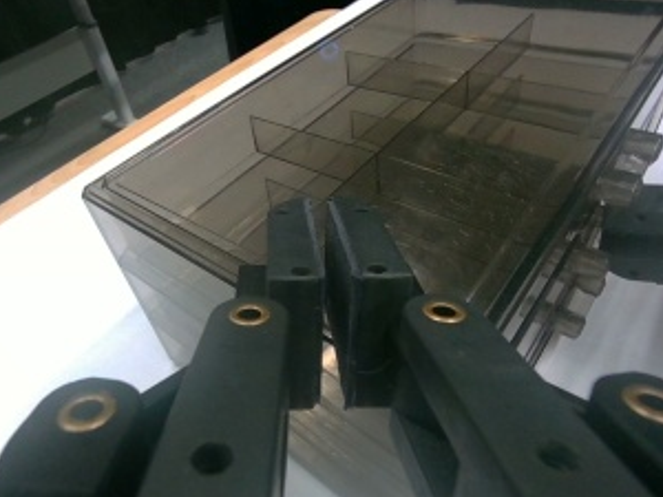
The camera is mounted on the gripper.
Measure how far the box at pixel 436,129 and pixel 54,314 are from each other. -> 22.1 centimetres.
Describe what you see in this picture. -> My dark gripper is in front of a smoky, see-through box with dividers and clear knobs on one side, resting on a white table with a wood-coloured edge.
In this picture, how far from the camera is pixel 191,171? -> 18.5 centimetres.
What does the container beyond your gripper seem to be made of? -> Tinted see-through plastic
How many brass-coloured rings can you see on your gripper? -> I can see four brass-coloured rings.
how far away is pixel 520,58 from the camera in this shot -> 25.4 centimetres.
